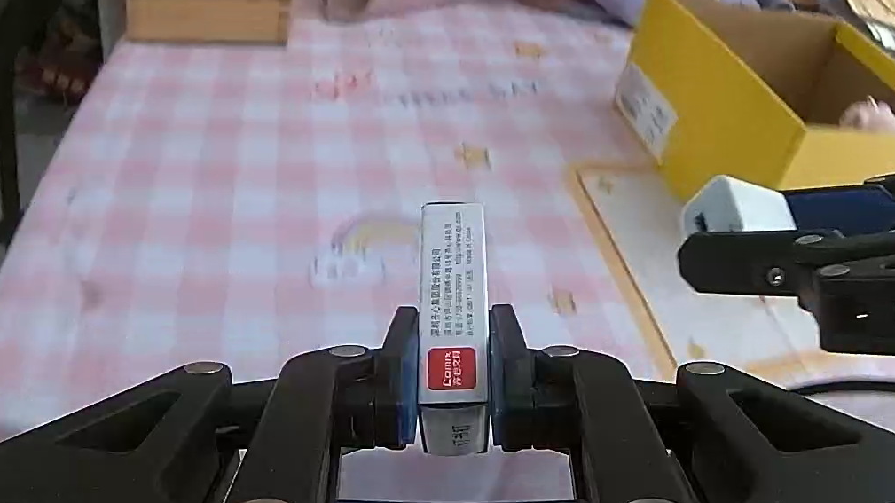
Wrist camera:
**I'd like to know the width of the small printed box @ x=451, y=228. Give it in inches. Digits only.**
0.5

**What's the distance between the red label @ x=451, y=368 and the yellow cardboard box @ x=737, y=91, in inches? Digits only.**
13.9

